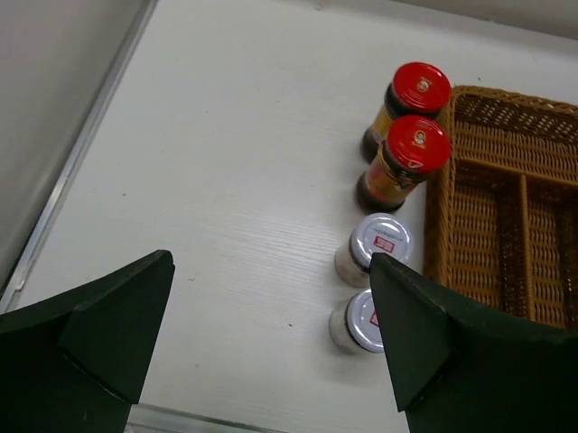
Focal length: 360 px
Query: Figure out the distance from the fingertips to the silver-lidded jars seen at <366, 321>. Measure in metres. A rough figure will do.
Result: 0.21
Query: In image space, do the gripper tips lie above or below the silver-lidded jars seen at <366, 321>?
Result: above
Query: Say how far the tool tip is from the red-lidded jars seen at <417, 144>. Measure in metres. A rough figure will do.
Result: 0.26
